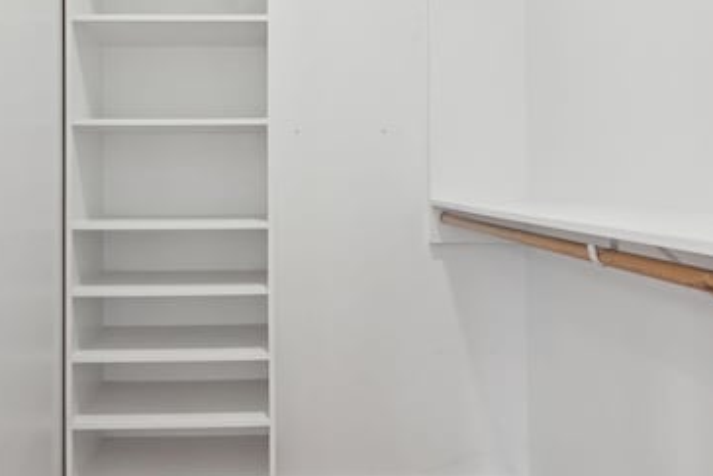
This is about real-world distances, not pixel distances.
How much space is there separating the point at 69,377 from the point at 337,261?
2.85ft

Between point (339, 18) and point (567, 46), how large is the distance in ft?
2.24

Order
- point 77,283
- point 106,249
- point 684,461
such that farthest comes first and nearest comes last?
point 106,249, point 77,283, point 684,461

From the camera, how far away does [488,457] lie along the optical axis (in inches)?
82.7

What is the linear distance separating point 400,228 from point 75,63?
111 centimetres

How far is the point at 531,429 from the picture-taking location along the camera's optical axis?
209cm

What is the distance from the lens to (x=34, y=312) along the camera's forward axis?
4.42 feet

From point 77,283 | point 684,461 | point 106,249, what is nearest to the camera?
point 684,461

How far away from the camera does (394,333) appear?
204 cm

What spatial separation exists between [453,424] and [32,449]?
1.27m

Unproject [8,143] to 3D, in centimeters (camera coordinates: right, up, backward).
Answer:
(-72, 19, -117)

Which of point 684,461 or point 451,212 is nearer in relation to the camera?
point 684,461

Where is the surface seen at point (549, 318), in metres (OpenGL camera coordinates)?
(0.55, -0.23, -1.92)

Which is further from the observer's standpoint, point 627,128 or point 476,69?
point 476,69

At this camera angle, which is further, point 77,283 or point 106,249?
point 106,249

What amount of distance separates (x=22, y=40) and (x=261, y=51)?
2.74ft

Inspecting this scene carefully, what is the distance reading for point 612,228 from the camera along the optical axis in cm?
98

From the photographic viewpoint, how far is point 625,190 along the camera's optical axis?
4.73 feet

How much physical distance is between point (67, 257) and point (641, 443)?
1.43 metres

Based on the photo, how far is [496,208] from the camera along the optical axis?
4.91 ft

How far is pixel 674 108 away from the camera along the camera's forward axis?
1265mm

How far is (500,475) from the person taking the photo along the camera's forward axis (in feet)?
6.92

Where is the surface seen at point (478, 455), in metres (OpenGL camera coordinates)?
(0.37, -0.68, -2.09)
